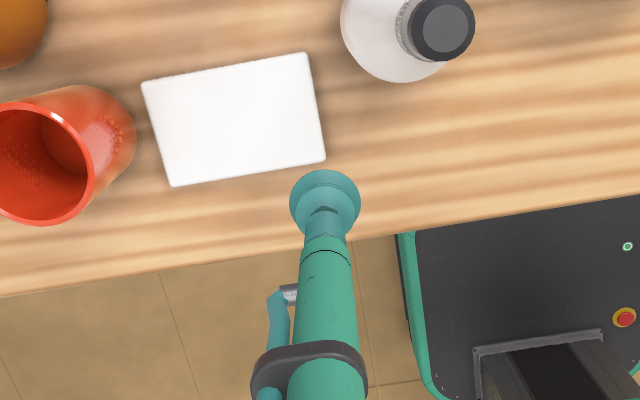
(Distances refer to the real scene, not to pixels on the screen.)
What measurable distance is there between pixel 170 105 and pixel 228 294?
1020 millimetres

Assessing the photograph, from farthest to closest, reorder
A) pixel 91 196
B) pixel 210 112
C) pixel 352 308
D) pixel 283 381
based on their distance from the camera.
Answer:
1. pixel 210 112
2. pixel 91 196
3. pixel 352 308
4. pixel 283 381

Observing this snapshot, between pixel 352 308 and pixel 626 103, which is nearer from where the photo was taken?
pixel 352 308

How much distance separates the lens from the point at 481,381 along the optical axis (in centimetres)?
107.5

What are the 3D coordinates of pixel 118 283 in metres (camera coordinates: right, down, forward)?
(-0.520, 0.216, 1.304)

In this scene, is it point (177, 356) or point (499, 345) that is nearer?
point (499, 345)

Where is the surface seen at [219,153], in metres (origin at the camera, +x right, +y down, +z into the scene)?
(-0.073, -0.034, 0.369)

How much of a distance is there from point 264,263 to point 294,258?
7.8cm

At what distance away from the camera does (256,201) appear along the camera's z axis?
0.395 m

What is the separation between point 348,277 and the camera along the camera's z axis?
0.515 ft

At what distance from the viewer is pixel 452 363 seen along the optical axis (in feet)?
3.548

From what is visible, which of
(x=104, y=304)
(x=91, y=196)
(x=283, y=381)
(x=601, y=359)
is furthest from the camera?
(x=104, y=304)

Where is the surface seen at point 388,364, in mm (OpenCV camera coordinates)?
(190, 456, 1401)

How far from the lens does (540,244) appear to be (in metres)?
0.981

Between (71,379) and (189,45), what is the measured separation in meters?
1.363

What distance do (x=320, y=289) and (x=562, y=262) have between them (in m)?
0.982

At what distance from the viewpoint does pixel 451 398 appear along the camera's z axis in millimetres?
1115

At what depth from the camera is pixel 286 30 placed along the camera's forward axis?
1.148ft

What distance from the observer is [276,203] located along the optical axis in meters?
0.396

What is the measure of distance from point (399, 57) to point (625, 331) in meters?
1.052

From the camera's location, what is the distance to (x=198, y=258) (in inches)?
16.25

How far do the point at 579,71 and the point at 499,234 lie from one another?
2.140 feet

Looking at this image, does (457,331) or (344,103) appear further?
(457,331)
